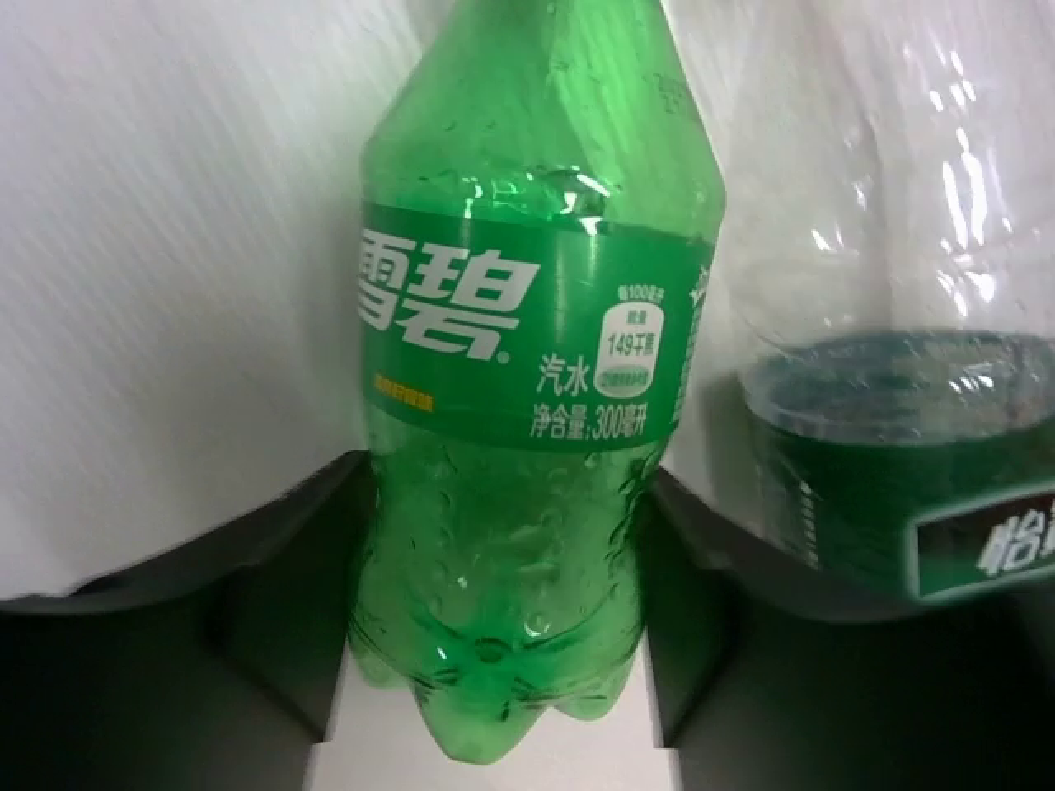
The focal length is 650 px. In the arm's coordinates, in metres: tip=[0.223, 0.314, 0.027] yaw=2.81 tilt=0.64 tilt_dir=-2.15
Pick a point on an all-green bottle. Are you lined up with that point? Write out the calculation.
All-green bottle: pixel (525, 412)
Where the gripper would land if lowered straight down: (500, 477)
Error right in the picture ≈ -0.002 m
Error up in the picture ≈ 0.029 m
Picture right, in the arm's axes = (cos(yaw), sin(yaw)) = (cos(2.81), sin(2.81)) = (-0.946, 0.326)
Picture up, in the arm's axes = (-sin(yaw), cos(yaw)) = (-0.326, -0.946)
Move = error right · picture right + error up · picture up = -0.002 · (-0.946, 0.326) + 0.029 · (-0.326, -0.946) = (-0.008, -0.028) m
New position = tip + move = (0.223, 0.314) + (-0.008, -0.028) = (0.215, 0.286) m
Distance to move = √((-0.008)² + (-0.028)²) = 0.029 m
Lined up (within 0.02 m)? 0.029 ≥ 0.02, so no
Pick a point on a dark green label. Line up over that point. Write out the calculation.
Dark green label: pixel (890, 478)
Where the gripper would land if lowered straight down: (500, 477)
Error right in the picture ≈ 0.064 m
Error up in the picture ≈ 0.014 m
Picture right, in the arm's axes = (cos(yaw), sin(yaw)) = (cos(2.81), sin(2.81)) = (-0.946, 0.326)
Picture up, in the arm's axes = (-sin(yaw), cos(yaw)) = (-0.326, -0.946)
Move = error right · picture right + error up · picture up = 0.064 · (-0.946, 0.326) + 0.014 · (-0.326, -0.946) = (-0.065, 0.008) m
New position = tip + move = (0.223, 0.314) + (-0.065, 0.008) = (0.158, 0.322) m
Distance to move = √((-0.065)² + 0.008²) = 0.065 m
Lined up already (within 0.02 m)? 0.065 ≥ 0.02, so no
